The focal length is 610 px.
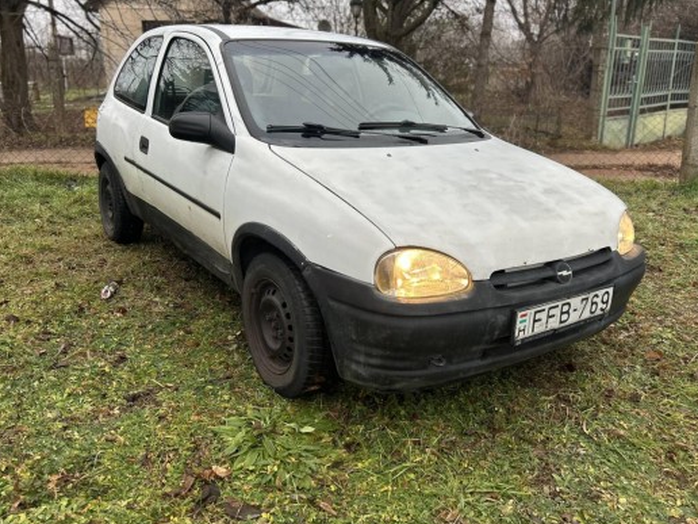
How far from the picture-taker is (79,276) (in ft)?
14.1

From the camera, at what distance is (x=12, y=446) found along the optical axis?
2521mm

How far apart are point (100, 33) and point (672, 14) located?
556 inches

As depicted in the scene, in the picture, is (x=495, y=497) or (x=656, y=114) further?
(x=656, y=114)

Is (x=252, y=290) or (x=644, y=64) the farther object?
(x=644, y=64)

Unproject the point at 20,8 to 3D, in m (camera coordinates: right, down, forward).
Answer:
(-6.71, -5.18, 12.63)

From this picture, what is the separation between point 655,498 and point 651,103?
1222cm

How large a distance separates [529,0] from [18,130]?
11.9m

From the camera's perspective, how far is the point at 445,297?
7.36 ft

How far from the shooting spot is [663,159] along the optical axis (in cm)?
1058

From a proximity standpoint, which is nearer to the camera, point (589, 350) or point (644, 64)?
point (589, 350)

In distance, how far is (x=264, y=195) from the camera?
8.86 feet

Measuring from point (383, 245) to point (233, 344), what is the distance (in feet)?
4.78

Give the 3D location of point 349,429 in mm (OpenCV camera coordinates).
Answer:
(4, 717, 2642)

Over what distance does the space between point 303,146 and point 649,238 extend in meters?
3.54

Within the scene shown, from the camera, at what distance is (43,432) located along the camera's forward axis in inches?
103

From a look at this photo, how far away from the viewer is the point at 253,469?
2.40m

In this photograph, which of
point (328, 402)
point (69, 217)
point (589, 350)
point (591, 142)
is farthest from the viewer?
point (591, 142)

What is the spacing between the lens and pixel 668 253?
4.71m

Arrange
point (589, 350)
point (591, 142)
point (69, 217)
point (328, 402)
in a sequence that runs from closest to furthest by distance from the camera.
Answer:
point (328, 402), point (589, 350), point (69, 217), point (591, 142)

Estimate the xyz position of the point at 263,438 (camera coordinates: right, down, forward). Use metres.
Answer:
(-0.35, 0.72, 2.54)

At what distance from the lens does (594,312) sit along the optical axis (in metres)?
2.59

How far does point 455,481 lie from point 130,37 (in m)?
12.9
